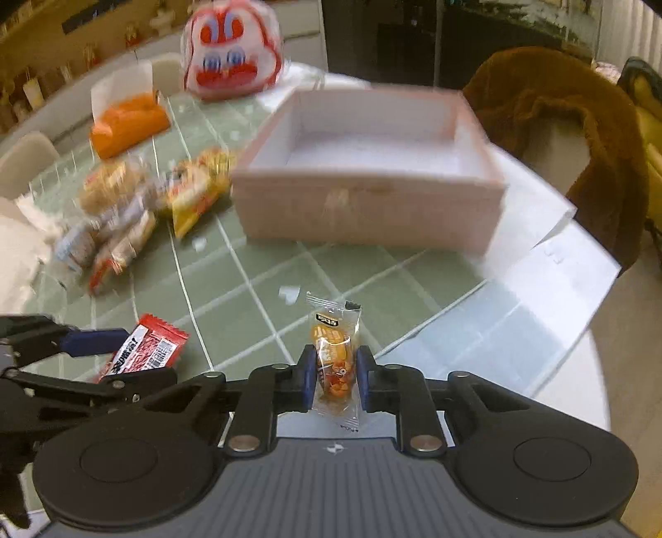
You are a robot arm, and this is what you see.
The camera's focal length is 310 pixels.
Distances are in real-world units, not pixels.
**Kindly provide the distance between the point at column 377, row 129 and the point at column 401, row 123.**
3.0 centimetres

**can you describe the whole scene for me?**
a black gripper is holding a small wrapped snack over a table with a green checked covering. an open, empty-looking pink box sits further back, with various packaged snacks on the left. another gripper at the left edge has a red packet, and there's a brown furry item draped on the right.

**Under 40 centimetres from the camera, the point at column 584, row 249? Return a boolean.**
true

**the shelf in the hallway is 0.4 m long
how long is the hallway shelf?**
the hallway shelf is 0.4 m long.

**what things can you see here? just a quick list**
packaged snacks, an open box, a table, chairs, black grippers

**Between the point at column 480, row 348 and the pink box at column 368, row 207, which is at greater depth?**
the pink box at column 368, row 207

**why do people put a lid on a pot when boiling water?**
it keeps the heat in so the water boils faster.

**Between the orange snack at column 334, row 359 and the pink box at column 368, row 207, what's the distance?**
11.8 centimetres

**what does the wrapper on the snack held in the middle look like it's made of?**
clear plastic

